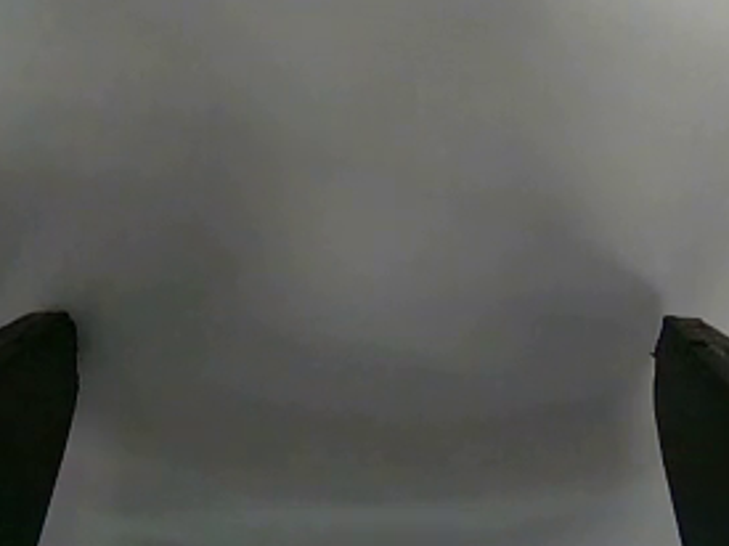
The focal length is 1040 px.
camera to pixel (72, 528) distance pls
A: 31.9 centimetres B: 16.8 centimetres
B
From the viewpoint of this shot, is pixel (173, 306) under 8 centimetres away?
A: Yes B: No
B
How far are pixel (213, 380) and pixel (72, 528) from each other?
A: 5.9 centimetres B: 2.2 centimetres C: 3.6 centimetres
C
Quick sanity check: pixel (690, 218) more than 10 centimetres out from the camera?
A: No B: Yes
B
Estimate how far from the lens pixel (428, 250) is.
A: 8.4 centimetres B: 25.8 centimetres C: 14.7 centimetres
C
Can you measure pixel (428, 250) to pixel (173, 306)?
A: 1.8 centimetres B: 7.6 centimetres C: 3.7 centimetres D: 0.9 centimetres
C
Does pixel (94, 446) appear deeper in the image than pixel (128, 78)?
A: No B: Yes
B
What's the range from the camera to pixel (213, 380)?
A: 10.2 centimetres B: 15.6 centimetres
B
